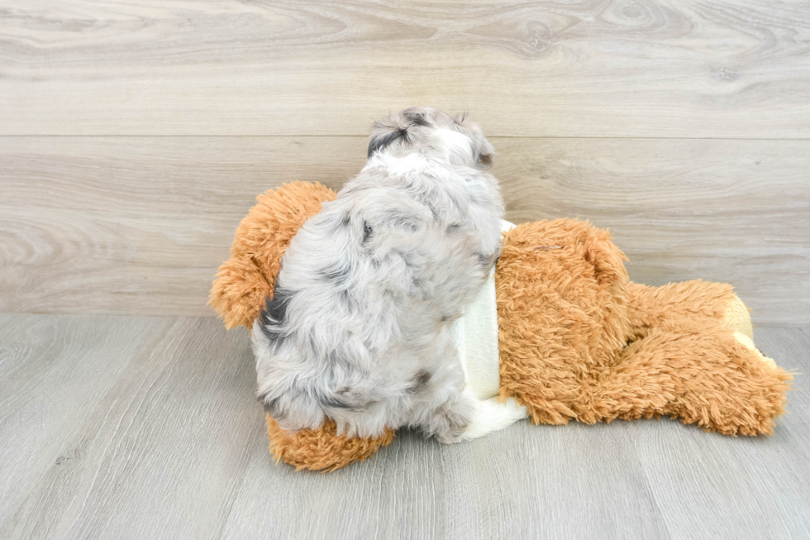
the puppy near (386, 290) camera range	52cm
the brown teddy bear size along longest axis	45cm
